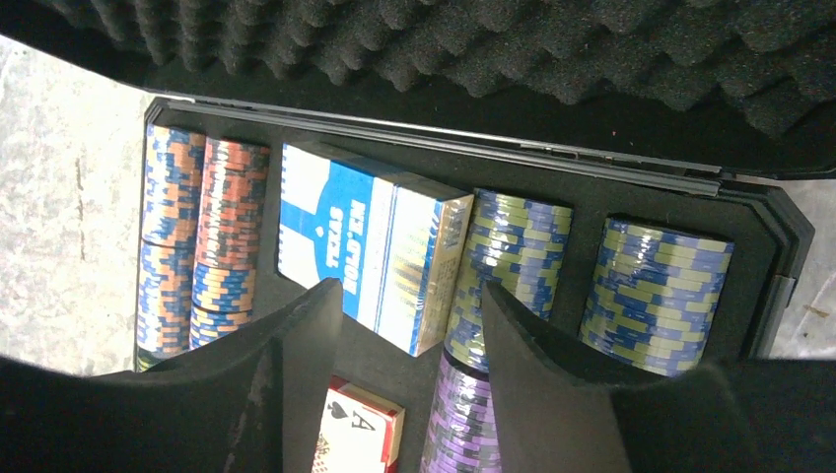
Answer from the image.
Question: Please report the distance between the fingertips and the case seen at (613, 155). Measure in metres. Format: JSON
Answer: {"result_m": 0.083}

